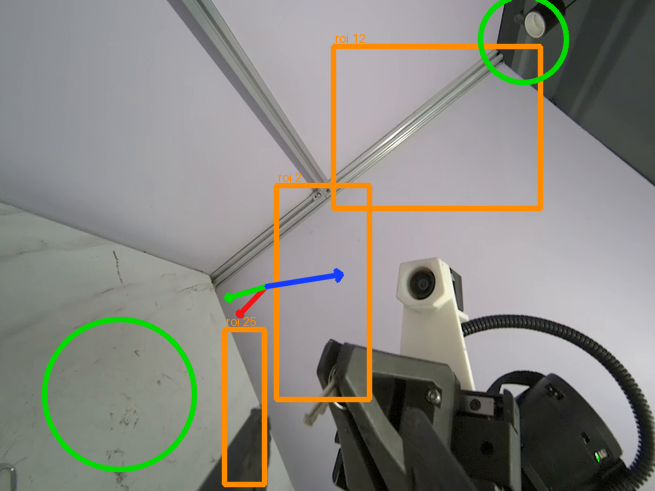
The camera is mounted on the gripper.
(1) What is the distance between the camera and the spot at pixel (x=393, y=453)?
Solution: Approximately 13.5 centimetres.
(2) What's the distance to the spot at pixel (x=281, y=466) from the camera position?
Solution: Approximately 65.2 centimetres.
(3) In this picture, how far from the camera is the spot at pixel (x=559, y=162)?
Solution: Approximately 70.7 centimetres.
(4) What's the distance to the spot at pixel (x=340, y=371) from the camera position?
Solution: Approximately 13.3 centimetres.
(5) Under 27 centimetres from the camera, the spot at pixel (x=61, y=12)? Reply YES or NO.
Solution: NO.
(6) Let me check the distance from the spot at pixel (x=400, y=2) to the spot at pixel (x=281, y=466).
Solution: Approximately 86.8 centimetres.
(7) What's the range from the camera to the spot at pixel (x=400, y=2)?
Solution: Approximately 56.8 centimetres.
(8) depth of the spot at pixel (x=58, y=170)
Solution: Approximately 50.1 centimetres.
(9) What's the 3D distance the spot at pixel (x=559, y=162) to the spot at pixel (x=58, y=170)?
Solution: Approximately 96.7 centimetres.
